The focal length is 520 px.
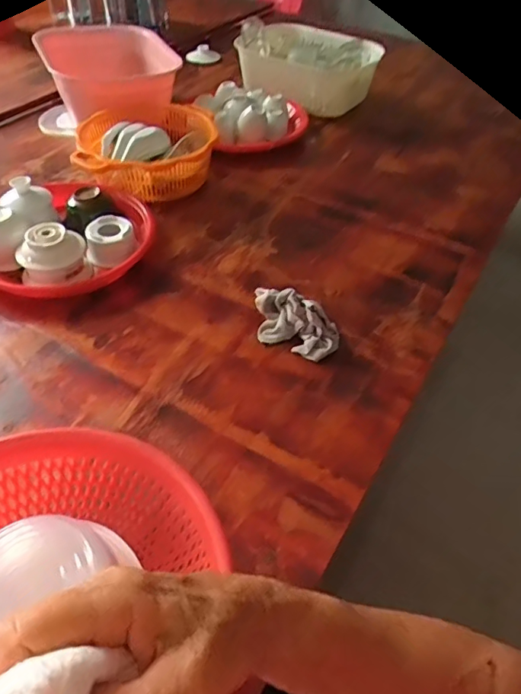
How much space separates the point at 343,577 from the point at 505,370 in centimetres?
53.8

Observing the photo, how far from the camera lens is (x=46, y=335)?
0.620 m

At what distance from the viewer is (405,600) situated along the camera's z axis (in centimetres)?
47.5

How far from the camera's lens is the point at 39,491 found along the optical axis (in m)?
0.434

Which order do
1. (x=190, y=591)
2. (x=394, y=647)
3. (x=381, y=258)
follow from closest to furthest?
1. (x=190, y=591)
2. (x=394, y=647)
3. (x=381, y=258)

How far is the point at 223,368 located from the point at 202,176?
385mm

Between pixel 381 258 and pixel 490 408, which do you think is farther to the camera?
pixel 490 408

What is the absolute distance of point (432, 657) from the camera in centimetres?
27.9

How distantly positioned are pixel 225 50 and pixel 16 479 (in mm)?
1185

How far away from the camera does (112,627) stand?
193mm

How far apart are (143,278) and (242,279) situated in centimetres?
13.1

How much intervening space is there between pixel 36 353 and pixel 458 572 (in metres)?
0.488

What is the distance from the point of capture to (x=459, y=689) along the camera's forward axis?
27.4cm

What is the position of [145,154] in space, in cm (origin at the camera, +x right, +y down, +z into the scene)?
(-18.2, -30.5, 83.2)

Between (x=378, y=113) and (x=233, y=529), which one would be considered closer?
(x=233, y=529)

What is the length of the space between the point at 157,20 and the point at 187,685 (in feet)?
5.232

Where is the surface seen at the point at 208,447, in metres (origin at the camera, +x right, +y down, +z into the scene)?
(-0.052, 0.101, 0.526)

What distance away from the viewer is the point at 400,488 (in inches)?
18.13

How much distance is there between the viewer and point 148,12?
55.04 inches

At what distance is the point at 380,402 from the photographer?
565 mm

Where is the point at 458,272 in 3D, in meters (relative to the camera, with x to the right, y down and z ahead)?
(0.279, -0.104, 0.737)

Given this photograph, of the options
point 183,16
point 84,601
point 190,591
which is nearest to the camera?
point 84,601

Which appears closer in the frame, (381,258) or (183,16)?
(381,258)
